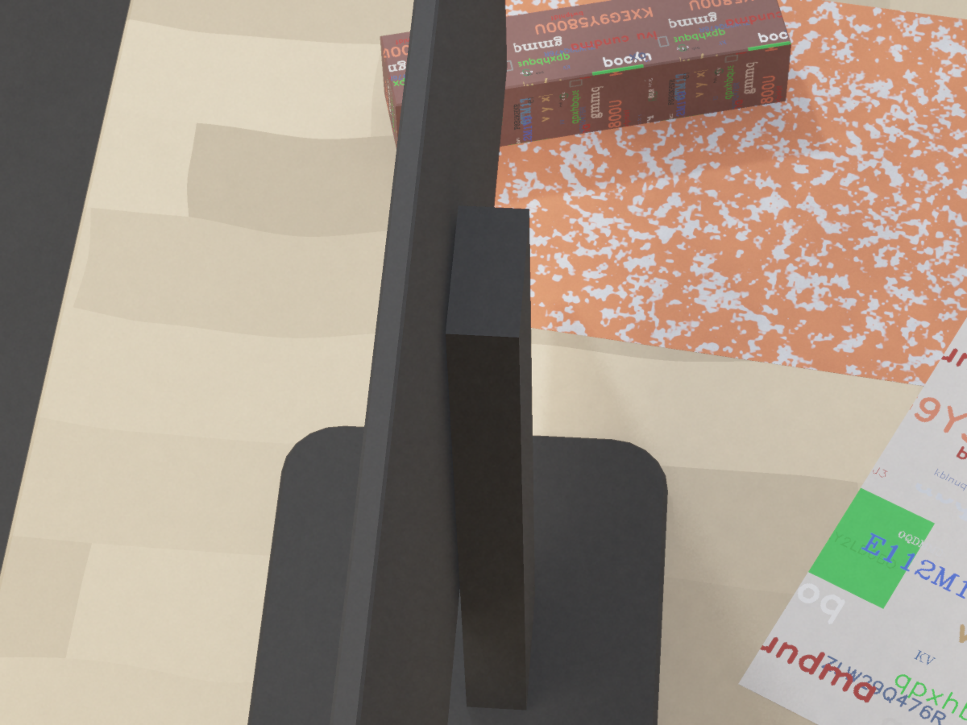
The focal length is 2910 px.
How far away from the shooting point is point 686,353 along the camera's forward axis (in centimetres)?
132.2

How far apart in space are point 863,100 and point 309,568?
36.9 cm

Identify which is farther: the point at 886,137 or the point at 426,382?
the point at 886,137

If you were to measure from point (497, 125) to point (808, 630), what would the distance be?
254 mm

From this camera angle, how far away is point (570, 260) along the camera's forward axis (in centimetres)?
135.3

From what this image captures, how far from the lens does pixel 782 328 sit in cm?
132.8

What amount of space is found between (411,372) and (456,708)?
36.3 centimetres

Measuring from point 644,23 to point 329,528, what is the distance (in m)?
0.295

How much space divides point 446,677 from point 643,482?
204mm

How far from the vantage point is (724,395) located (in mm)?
1308

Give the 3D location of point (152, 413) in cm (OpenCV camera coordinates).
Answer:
(-14.9, 2.3, 130.9)

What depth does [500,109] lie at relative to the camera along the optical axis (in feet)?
4.178

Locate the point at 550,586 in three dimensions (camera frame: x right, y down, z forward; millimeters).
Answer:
(29, 95, 1243)

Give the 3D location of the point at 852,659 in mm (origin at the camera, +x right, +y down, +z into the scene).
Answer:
(156, 125, 1230)

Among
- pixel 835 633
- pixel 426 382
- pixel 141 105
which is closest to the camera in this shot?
pixel 426 382

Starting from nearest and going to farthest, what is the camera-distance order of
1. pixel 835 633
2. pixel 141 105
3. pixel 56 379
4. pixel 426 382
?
pixel 426 382 < pixel 835 633 < pixel 56 379 < pixel 141 105

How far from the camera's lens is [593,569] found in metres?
1.247

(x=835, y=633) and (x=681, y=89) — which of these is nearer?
(x=835, y=633)

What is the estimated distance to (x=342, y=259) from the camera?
4.449 ft

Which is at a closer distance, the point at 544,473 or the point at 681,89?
the point at 544,473

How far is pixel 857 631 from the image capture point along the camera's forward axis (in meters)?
1.238

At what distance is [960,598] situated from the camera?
1246mm

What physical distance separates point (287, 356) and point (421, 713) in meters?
0.368
